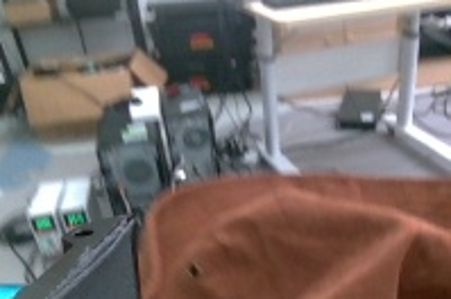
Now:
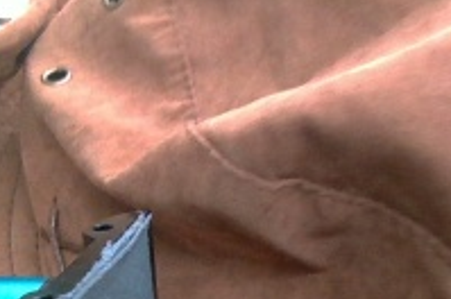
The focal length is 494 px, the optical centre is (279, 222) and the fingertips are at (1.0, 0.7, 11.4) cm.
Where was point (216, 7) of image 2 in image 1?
[245, 270]
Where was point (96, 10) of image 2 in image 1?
[185, 279]
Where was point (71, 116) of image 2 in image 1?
out of view
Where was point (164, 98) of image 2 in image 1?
out of view
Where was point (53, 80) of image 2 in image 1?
out of view
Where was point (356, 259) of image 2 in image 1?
out of view
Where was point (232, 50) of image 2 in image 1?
[256, 288]
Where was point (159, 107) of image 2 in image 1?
out of view
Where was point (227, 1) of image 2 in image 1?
[250, 266]
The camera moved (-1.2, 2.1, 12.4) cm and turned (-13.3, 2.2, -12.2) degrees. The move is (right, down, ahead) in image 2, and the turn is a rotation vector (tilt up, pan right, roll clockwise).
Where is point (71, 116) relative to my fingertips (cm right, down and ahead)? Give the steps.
In image 1: out of view, so can't triangulate
Depth by eye ≈ 12.2 cm
Right of the camera = (x - centre x) · depth / focal length = (71 - 279) · 12.2 / 494 = -5.1 cm
Down from the camera = (y - centre y) · depth / focal length = (116 - 222) · 12.2 / 494 = -2.6 cm
From the fingertips = (right, down, depth) - fingertips = (-5.1, -2.6, 12.2) - (1.0, 0.7, 11.4) = (-6.1, -3.3, 0.8) cm
Between the fingers? no
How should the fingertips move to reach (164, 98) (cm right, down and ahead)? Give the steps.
In image 1: out of view, so can't triangulate
Depth by eye ≈ 12.3 cm
Right of the camera = (x - centre x) · depth / focal length = (164 - 279) · 12.3 / 494 = -2.9 cm
Down from the camera = (y - centre y) · depth / focal length = (98 - 222) · 12.3 / 494 = -3.1 cm
From the fingertips = (right, down, depth) - fingertips = (-2.9, -3.1, 12.3) - (1.0, 0.7, 11.4) = (-3.9, -3.8, 0.9) cm
Between the fingers? no
